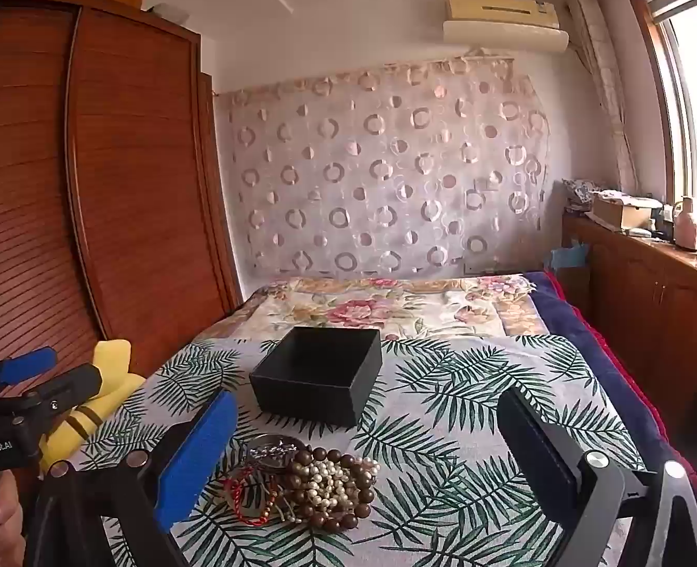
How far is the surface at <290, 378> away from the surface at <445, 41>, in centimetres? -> 226.6 cm.
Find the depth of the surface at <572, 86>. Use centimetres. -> 153.3 cm.
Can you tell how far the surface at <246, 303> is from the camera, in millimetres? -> 1516 mm.
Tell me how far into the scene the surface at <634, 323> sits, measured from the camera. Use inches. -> 41.8 in.
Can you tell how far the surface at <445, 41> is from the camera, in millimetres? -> 1636 mm.
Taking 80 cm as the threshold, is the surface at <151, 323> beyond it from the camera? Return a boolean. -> True
